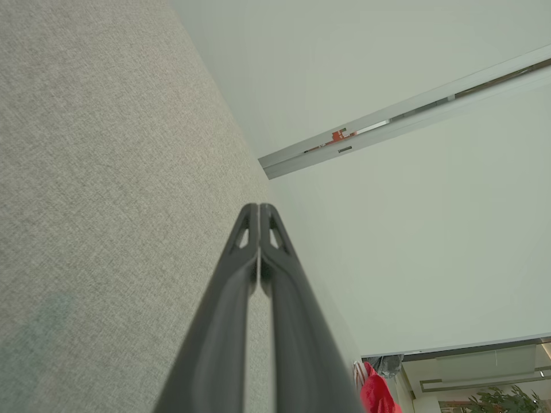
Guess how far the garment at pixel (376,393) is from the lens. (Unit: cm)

52.3 cm

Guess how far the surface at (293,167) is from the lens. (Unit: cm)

78.8 cm

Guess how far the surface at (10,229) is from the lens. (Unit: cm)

11.7 cm

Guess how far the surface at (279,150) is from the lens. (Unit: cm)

76.2 cm

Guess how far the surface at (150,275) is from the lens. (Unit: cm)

18.1 cm

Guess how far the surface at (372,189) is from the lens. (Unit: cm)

80.5 cm

